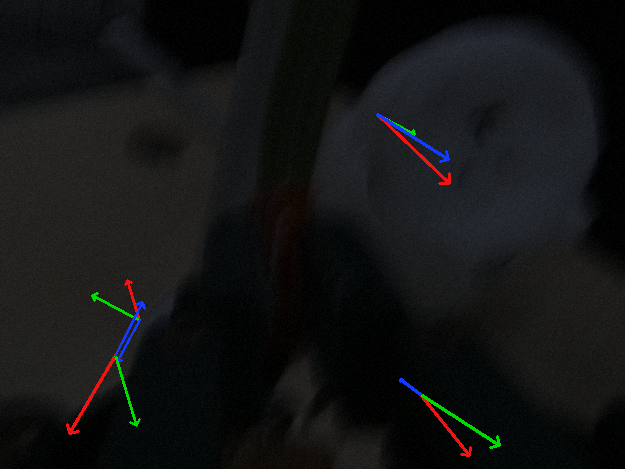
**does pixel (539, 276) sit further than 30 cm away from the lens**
yep

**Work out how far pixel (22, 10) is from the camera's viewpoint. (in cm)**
164.4

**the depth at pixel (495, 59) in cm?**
26.0

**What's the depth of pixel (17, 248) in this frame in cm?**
26.8

